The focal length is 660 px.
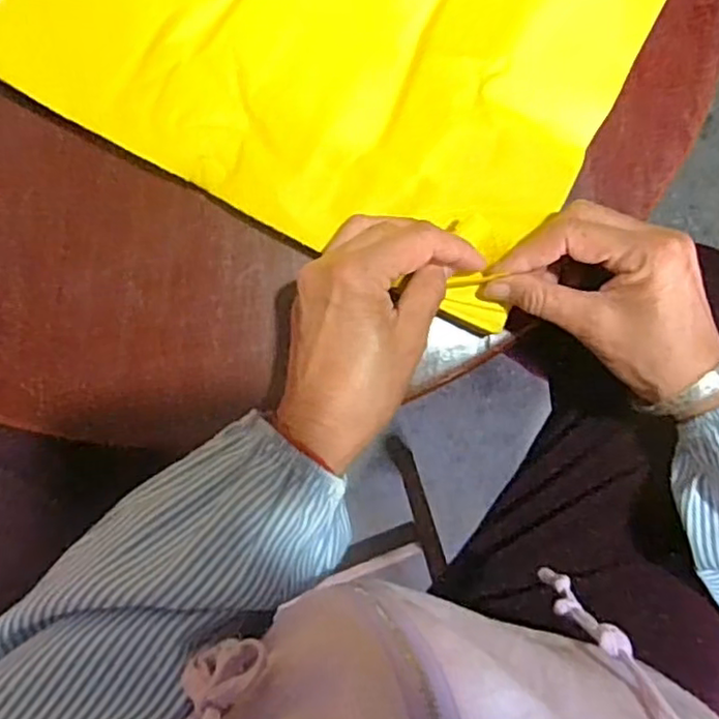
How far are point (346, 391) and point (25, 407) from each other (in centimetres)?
20.4

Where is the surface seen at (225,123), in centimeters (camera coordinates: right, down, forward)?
(-8.1, -14.2, 38.2)

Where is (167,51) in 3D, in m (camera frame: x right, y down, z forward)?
(-0.117, -0.186, 0.379)

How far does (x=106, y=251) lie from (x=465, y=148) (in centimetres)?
22.7

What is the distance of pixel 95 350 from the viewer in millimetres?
399

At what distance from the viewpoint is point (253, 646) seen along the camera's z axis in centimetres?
24.4

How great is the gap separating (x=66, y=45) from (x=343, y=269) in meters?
0.22

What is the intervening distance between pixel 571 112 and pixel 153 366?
296mm

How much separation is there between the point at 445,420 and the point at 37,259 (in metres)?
0.63

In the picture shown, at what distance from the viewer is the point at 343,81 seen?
1.277 ft

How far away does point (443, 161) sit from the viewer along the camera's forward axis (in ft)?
1.27

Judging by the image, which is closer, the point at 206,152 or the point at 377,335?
the point at 377,335

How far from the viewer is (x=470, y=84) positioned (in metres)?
0.38

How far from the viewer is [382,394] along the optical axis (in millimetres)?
324

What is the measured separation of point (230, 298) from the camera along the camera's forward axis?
405 millimetres

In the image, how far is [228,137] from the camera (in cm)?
38.3

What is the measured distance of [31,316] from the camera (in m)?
0.40

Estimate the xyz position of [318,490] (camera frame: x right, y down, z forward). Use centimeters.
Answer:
(-1.9, 5.7, 31.0)

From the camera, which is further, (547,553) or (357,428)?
(547,553)

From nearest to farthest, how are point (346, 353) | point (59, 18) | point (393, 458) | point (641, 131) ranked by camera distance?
point (346, 353), point (59, 18), point (641, 131), point (393, 458)

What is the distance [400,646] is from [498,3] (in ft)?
1.17

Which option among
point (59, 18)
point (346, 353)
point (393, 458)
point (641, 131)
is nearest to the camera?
point (346, 353)

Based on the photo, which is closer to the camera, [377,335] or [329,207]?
[377,335]
